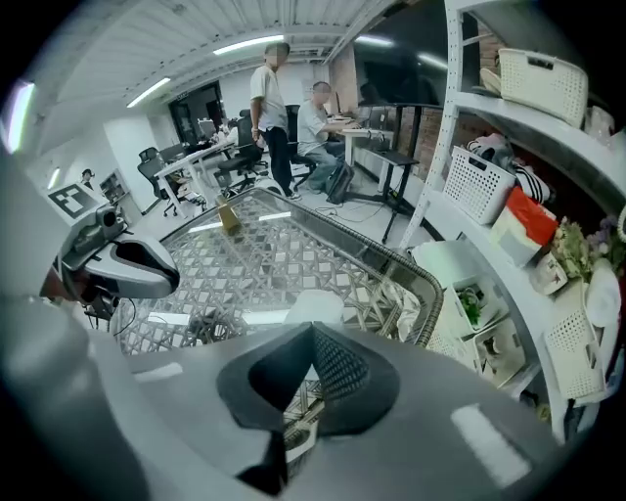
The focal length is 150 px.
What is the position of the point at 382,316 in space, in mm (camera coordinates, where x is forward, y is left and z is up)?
(193, -102, -96)

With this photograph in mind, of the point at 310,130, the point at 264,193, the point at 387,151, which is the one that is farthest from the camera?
the point at 310,130

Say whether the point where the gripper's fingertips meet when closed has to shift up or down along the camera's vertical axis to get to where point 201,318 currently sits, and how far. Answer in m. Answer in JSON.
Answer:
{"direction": "down", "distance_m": 0.062}

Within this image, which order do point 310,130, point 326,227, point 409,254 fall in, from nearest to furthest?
1. point 326,227
2. point 409,254
3. point 310,130

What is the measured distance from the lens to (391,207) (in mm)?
1372

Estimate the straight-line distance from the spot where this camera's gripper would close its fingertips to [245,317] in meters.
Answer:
0.149

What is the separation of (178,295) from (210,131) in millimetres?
3590

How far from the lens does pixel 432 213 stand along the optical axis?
3.745ft

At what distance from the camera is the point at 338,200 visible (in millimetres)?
1615

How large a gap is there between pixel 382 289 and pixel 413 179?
1655mm

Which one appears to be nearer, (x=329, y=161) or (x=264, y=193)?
(x=264, y=193)

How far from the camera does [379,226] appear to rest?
4.353ft

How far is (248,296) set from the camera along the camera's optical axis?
23.1cm

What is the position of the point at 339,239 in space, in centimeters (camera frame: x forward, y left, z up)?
(30.3, -5.6, 2.4)

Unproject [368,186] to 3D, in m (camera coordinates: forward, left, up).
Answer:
(1.893, -0.770, 0.903)

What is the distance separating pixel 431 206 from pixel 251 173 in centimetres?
257.6

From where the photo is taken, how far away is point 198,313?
20.8 cm

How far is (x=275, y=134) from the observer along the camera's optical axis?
3.642ft

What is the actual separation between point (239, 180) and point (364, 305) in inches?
111.93

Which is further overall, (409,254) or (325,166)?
(325,166)

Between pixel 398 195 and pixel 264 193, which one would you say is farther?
pixel 398 195

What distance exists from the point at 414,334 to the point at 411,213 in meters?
1.456

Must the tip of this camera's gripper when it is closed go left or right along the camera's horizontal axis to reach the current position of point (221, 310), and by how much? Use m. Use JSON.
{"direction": "left", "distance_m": 0.146}

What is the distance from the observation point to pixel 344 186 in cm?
150.1

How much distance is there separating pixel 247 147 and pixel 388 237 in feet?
6.683

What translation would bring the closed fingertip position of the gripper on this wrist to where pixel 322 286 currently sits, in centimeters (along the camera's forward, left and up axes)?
(13.1, -2.2, -0.5)

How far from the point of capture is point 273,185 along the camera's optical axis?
1259 millimetres
